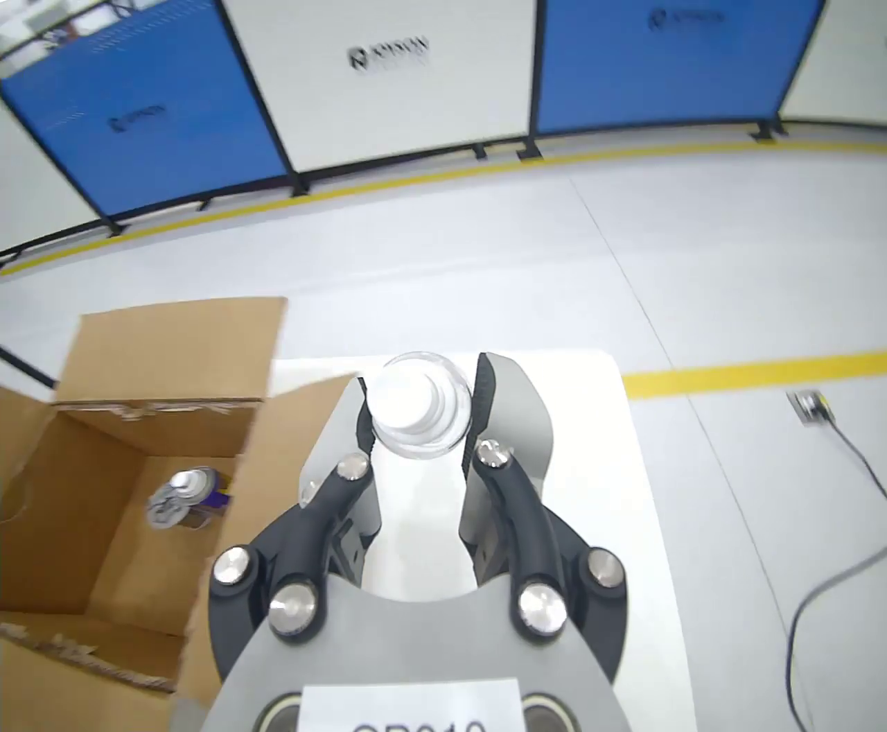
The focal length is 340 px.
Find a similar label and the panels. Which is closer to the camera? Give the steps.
Similar label: pixel (413, 707), depth: about 5.2 cm
Panels: pixel (387, 76), depth: about 170.9 cm
Comparison: 5.2 < 170.9
Closer to the camera: similar label
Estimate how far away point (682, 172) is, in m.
1.750
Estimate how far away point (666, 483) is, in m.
0.881
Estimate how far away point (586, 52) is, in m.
1.584
